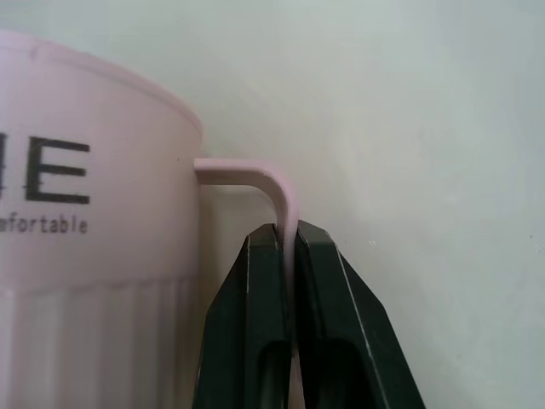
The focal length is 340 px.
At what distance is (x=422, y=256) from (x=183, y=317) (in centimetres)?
7.4

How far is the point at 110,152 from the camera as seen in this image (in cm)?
7.0

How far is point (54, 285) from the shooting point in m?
0.063

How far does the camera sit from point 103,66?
7.2 cm

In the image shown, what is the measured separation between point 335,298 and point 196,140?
56 millimetres

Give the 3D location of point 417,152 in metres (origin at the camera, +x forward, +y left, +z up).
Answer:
(0.114, -0.051, 0.017)

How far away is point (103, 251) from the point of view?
71mm

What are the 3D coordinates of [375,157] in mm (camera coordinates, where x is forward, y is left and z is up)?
(116, -37, 16)

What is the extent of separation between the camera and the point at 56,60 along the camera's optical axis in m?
0.066

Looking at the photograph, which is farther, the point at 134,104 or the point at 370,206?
the point at 370,206

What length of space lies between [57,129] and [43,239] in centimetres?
2.1

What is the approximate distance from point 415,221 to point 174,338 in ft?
0.262

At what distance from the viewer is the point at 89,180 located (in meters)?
0.068

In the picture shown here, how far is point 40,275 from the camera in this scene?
6.3cm

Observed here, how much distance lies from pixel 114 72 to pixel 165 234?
3.8 cm

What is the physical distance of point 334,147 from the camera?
11.9 cm

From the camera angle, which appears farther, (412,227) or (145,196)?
(412,227)

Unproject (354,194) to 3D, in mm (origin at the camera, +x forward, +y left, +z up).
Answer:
(113, -30, 3)

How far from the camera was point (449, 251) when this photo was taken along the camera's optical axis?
10.4 cm

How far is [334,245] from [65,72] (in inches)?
2.58

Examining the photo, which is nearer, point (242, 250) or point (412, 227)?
point (242, 250)
